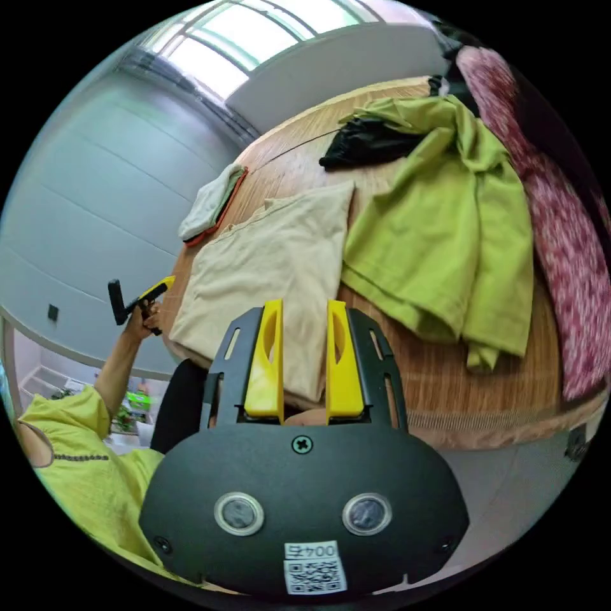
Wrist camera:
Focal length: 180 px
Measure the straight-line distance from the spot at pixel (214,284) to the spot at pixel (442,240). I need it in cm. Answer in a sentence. The spot at pixel (214,284) and the spot at pixel (442,240) are 60.0 cm apart.
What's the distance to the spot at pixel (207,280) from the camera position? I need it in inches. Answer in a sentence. The camera sees the spot at pixel (207,280) at a depth of 22.3 in.
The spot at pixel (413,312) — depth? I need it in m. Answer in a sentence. Looking through the camera, the spot at pixel (413,312) is about 0.186 m away.
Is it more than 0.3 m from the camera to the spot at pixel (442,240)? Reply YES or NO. NO
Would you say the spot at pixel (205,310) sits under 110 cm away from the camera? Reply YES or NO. YES
